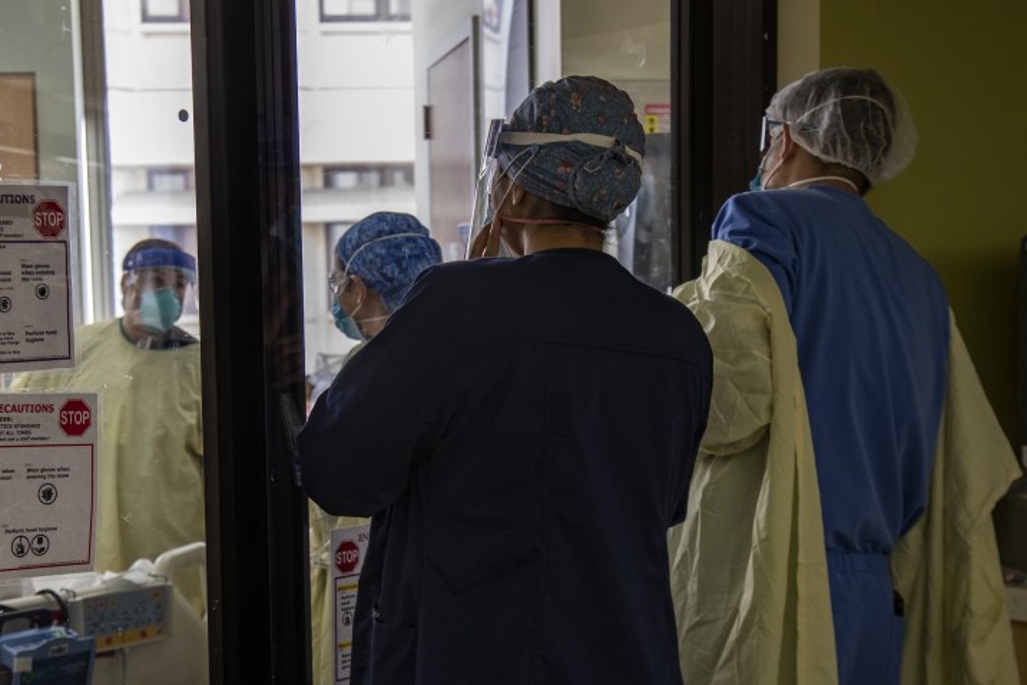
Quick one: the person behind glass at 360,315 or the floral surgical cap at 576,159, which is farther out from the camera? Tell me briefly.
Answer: The person behind glass, by depth.
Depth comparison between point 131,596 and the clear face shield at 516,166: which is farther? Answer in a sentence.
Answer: Point 131,596 is the farther one.
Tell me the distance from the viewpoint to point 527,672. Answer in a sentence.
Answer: Point 527,672 sits about 2.89 m away.
